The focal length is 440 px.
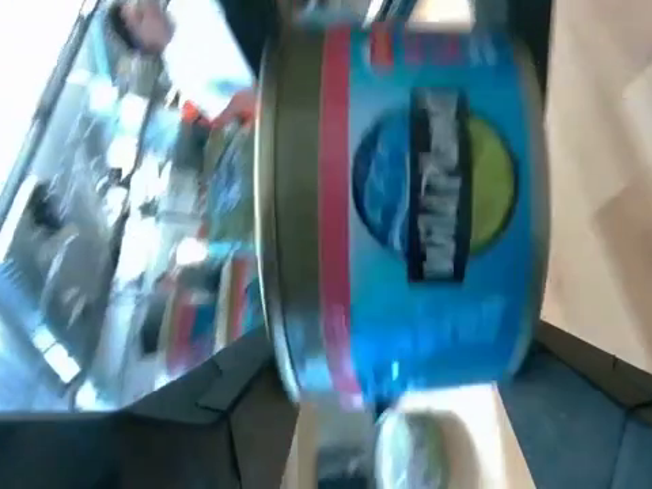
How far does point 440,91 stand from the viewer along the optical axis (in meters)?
0.070

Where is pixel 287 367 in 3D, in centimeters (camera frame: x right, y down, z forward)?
(-0.7, 2.2, 7.8)

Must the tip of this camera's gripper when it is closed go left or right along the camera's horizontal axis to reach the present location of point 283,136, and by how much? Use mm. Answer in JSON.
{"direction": "left", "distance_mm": 26}

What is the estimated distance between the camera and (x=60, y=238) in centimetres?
337.1

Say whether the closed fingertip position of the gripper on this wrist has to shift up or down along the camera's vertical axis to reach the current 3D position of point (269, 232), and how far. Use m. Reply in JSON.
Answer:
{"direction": "up", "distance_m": 0.022}

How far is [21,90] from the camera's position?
3309 mm

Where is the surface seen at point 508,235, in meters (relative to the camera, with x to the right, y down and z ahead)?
(0.029, -0.001, 0.069)

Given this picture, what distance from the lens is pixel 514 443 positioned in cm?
27.5

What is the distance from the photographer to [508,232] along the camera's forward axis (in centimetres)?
6.9

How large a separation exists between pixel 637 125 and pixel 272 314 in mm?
230

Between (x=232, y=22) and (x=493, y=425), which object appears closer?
(x=232, y=22)

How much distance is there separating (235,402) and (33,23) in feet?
13.693

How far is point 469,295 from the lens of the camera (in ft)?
0.232

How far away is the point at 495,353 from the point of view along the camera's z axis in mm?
75

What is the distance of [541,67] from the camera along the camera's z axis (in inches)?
3.26

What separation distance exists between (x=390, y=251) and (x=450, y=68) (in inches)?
1.28

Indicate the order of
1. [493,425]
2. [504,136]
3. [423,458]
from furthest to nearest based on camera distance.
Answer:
1. [423,458]
2. [493,425]
3. [504,136]

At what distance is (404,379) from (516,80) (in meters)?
0.055

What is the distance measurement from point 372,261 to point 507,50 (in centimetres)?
4.4

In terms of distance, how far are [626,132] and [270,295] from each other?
0.232 meters

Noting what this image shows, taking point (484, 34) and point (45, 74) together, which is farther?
point (45, 74)

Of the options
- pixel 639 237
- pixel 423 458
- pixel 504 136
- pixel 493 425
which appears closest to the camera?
pixel 504 136

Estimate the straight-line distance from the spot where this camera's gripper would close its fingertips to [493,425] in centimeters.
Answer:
23.9

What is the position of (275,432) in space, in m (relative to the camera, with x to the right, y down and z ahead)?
(-0.009, 0.034, 0.079)

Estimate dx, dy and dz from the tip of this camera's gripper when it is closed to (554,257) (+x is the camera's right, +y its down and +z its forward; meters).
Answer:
(0.122, -0.012, 0.152)

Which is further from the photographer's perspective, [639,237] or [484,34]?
[639,237]

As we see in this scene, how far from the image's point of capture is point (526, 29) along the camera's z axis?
0.260 ft
